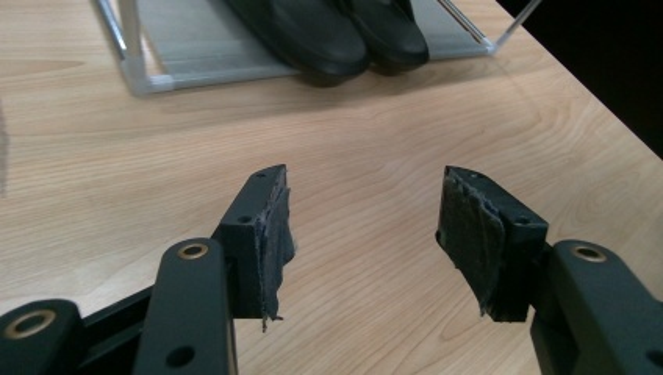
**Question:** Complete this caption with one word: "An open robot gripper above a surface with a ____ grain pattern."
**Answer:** Wood

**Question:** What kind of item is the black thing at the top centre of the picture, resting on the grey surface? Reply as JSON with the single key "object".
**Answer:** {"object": "shoes"}

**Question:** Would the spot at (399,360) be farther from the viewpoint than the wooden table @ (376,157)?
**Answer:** No.

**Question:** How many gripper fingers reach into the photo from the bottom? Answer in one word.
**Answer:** Two

